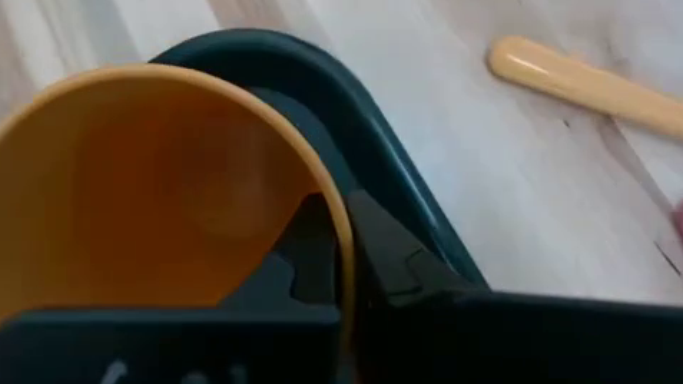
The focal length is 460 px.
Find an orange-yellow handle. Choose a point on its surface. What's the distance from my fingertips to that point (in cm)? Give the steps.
Where the fingertips would meet: pixel (321, 212), depth ≈ 10.9 cm
Orange-yellow handle: pixel (526, 62), depth ≈ 19.4 cm
Ahead = object depth - fingertip depth = 19.4 - 10.9 = 8.5 cm
Right of the fingertips ≈ 9.5 cm
Down from the fingertips ≈ -4.9 cm
Total distance = √(ahead² + right² + down²) = √(8.5² + 9.5² + (-4.9)²) = 13.7 cm
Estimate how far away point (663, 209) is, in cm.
18.5
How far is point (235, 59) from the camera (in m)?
0.211
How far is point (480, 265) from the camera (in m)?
0.193
